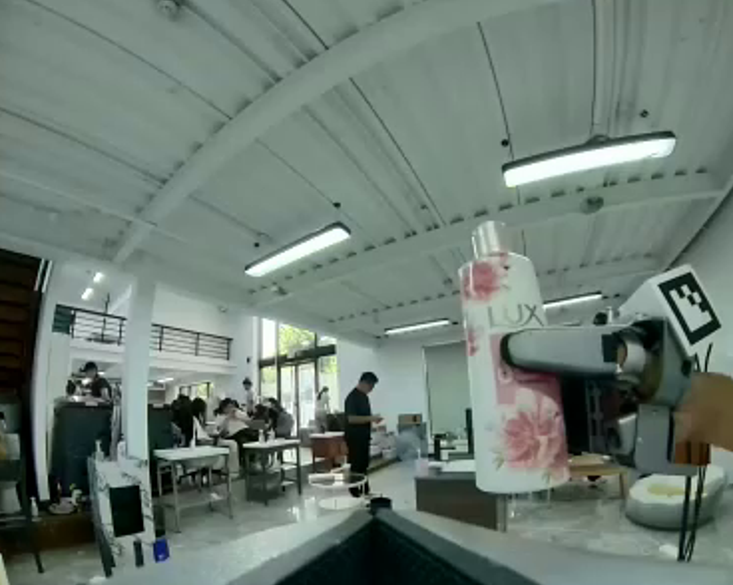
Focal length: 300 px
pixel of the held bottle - (498, 379)
